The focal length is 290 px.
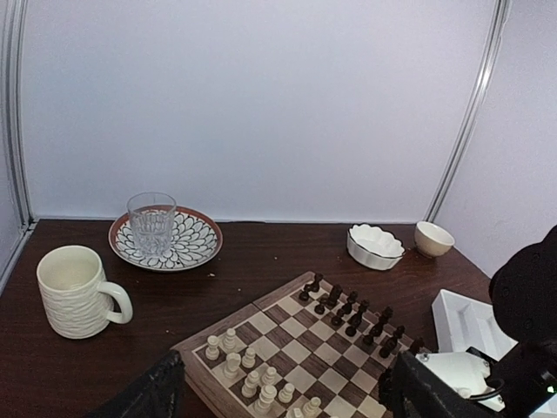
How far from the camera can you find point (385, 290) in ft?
1.819

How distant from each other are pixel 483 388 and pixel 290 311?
294 mm

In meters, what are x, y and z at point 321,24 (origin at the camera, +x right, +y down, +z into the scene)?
(0.075, -0.410, 0.529)

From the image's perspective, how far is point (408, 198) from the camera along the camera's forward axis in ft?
2.902

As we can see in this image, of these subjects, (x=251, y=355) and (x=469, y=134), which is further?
(x=469, y=134)

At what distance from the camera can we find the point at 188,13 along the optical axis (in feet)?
1.419

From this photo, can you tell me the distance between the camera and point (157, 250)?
46.4 centimetres

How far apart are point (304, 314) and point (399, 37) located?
26.38 inches

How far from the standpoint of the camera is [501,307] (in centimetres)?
13.0

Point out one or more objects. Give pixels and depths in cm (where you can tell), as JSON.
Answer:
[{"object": "plate", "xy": [196, 248], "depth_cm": 51.9}, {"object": "glass", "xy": [151, 223]}, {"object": "mug", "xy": [77, 292], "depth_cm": 27.2}]

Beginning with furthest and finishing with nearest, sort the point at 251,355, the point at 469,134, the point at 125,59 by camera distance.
the point at 469,134 → the point at 125,59 → the point at 251,355

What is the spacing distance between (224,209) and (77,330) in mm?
431

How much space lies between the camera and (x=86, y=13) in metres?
0.356

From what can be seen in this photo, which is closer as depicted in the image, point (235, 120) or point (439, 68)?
point (235, 120)

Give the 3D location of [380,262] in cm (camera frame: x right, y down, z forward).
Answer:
(20.0, 9.4, 59.3)

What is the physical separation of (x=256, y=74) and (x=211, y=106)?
0.368 ft

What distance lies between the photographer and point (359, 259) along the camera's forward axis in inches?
24.20

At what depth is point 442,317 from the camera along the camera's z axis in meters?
0.461
